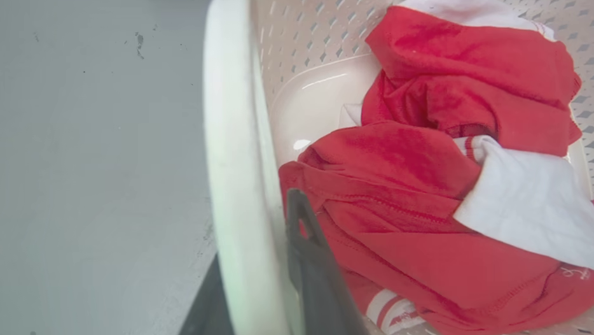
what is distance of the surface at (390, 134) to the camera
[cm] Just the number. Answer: 20.4
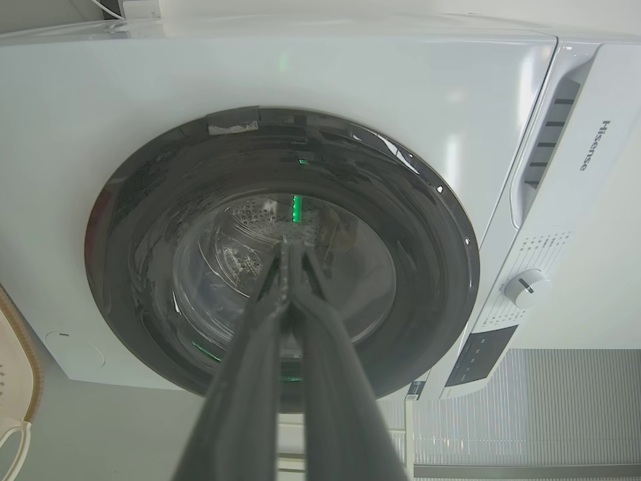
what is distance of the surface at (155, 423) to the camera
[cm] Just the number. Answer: 96.8
